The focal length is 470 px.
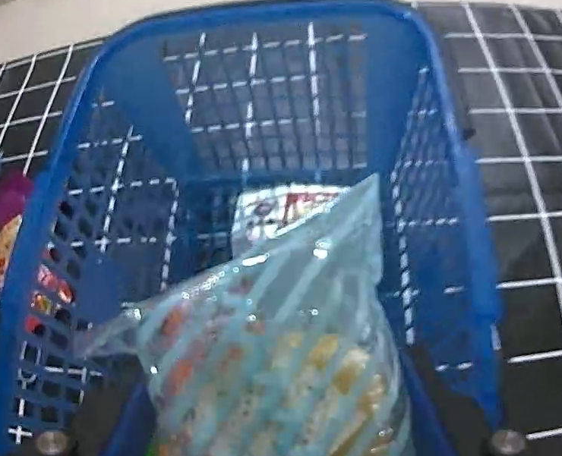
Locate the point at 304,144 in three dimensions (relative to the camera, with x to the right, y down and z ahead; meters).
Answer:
(0.015, -0.053, 0.294)

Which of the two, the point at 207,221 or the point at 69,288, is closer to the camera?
the point at 69,288

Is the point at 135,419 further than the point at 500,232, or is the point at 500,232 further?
the point at 500,232

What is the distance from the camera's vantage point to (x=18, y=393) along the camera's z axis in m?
0.15

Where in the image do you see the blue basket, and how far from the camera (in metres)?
(460,202), 0.151 metres

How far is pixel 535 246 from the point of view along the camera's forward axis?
270mm

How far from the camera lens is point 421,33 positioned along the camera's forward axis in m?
0.19

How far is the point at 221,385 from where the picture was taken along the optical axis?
0.09m

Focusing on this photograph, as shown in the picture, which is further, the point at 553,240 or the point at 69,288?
the point at 553,240

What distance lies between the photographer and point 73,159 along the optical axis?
7.74 inches

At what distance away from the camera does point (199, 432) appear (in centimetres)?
9.1

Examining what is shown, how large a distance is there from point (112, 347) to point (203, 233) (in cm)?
19.0

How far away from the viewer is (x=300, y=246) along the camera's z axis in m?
0.10

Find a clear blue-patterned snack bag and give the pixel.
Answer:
(278, 385)

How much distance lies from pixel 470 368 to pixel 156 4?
4.350 feet

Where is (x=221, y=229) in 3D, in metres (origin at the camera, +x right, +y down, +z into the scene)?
(-0.039, 0.001, 0.307)

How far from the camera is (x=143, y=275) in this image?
0.25m

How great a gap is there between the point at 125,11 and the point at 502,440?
55.41 inches

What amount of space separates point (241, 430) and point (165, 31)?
207 millimetres
